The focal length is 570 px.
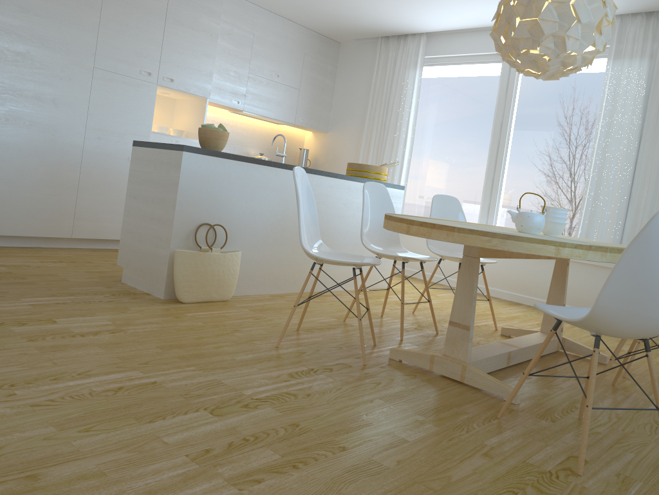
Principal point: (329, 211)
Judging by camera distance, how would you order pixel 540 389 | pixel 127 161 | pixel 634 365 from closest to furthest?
pixel 540 389 < pixel 634 365 < pixel 127 161

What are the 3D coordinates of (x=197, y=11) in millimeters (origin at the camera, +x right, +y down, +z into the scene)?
(-1261, -1915, 5456)

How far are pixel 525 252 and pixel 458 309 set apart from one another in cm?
55

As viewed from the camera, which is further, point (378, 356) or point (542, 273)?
point (542, 273)

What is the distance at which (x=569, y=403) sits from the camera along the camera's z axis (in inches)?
101

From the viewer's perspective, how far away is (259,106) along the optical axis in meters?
6.43

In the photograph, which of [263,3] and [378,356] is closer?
[378,356]

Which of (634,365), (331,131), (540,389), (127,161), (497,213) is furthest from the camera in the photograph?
(331,131)

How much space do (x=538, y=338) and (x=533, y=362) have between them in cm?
136

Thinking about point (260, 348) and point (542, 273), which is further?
point (542, 273)

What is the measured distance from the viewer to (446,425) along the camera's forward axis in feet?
6.91

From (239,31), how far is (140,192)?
297 cm

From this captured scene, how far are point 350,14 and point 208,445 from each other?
5.24 metres

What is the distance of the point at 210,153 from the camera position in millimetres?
3600

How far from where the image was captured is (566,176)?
5.40 meters

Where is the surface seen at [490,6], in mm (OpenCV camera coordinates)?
(1487, -1891, 5252)

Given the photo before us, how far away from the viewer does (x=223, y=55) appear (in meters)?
5.98

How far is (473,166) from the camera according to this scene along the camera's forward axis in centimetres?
603

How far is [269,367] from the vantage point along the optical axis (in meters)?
2.48

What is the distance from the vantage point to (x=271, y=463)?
1.63m

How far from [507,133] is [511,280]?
149cm

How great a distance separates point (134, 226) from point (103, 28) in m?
2.04

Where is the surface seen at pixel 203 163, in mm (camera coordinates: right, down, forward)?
(-791, -301, 3565)
